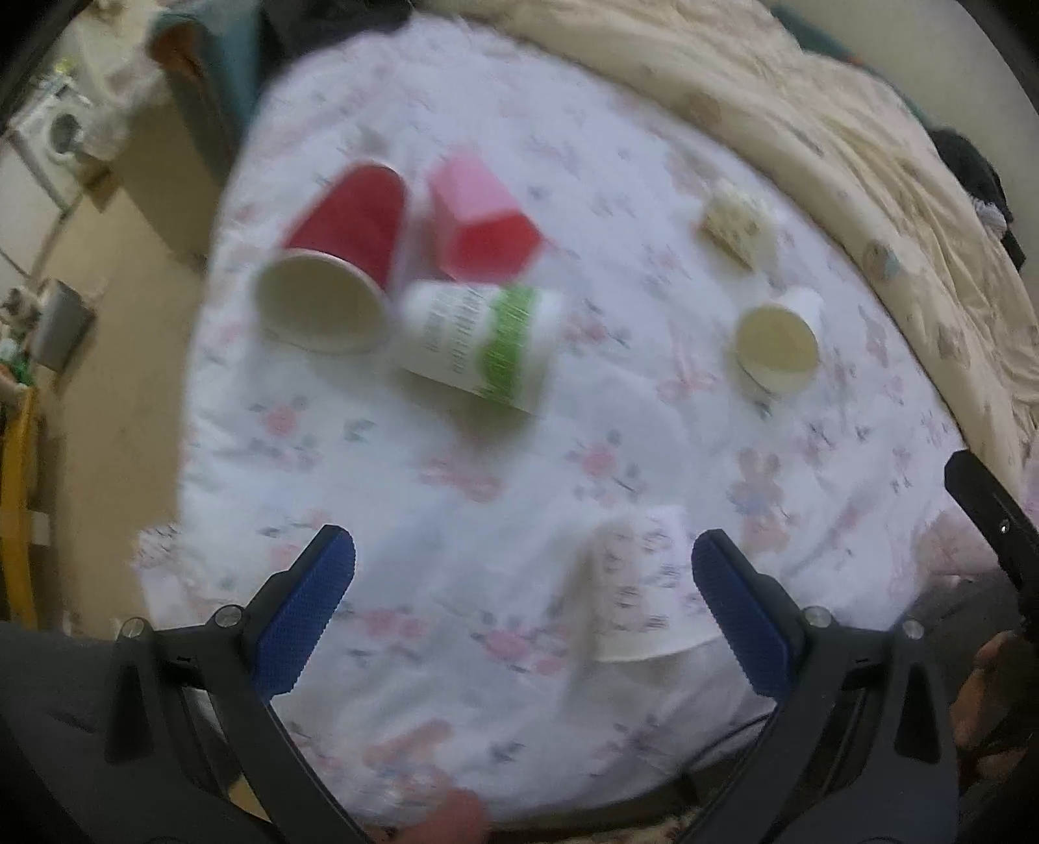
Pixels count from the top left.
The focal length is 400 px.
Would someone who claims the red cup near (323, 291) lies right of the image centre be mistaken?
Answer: Yes
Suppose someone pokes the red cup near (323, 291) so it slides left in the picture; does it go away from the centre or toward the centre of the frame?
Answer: Away from the centre
